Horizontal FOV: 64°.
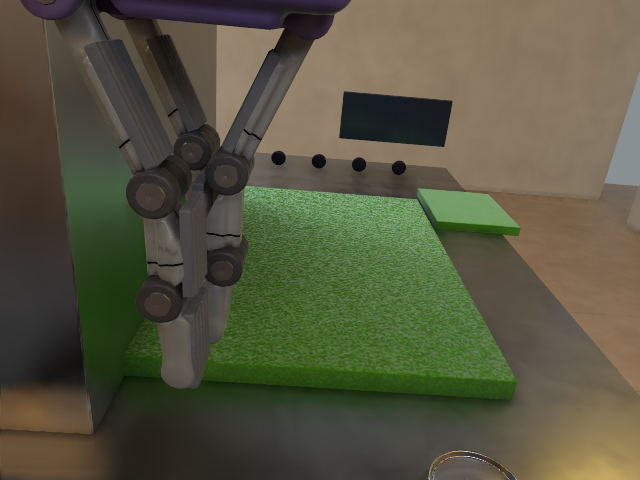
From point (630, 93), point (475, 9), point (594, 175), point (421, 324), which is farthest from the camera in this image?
point (594, 175)

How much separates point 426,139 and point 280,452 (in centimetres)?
105.6

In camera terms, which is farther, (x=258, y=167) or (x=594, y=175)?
(x=594, y=175)

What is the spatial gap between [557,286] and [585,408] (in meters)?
2.566

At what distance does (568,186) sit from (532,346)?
4.294 m

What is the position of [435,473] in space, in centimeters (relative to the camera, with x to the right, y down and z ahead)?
(6.6, 13.3, 29.4)

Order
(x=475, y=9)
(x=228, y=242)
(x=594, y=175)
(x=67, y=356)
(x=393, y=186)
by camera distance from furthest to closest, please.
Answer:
1. (x=594, y=175)
2. (x=475, y=9)
3. (x=393, y=186)
4. (x=67, y=356)
5. (x=228, y=242)

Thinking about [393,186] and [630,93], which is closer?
[393,186]

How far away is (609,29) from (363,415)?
4448 mm

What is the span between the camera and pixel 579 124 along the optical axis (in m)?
4.234

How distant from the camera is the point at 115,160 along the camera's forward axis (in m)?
0.450

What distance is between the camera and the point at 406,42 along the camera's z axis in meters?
3.971

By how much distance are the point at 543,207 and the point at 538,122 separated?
702 mm

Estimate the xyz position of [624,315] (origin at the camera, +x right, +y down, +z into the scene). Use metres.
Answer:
(1.558, 0.386, 2.635)

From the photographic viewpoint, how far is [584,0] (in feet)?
12.671

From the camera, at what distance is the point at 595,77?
13.404ft

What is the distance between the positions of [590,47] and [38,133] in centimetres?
453.8

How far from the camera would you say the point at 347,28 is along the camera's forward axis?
392.8 centimetres

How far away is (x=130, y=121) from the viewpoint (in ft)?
0.466

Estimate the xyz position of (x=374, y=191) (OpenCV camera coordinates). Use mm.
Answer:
(122, -109, 1154)

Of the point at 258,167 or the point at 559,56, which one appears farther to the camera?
the point at 559,56

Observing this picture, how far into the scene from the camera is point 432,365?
1.771ft

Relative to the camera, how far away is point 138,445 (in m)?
0.442
